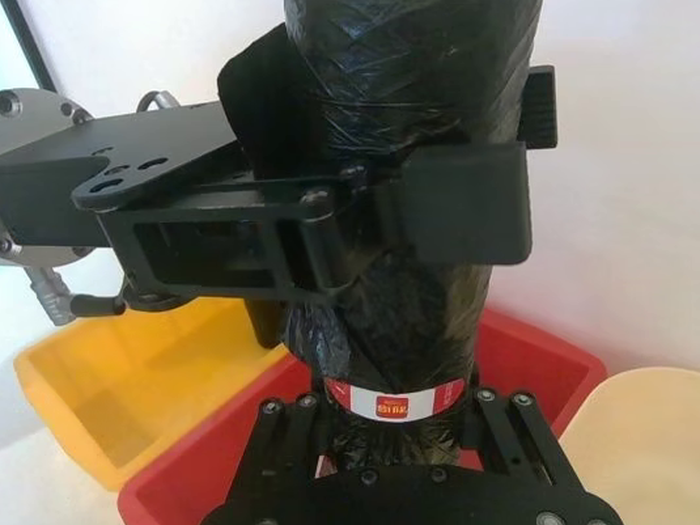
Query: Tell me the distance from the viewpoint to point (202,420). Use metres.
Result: 0.325
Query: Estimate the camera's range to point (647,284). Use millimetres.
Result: 298
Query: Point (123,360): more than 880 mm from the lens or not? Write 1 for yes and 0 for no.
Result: 0
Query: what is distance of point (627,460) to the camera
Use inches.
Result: 12.6
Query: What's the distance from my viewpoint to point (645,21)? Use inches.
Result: 9.2
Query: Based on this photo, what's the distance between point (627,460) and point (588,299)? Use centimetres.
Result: 10.3
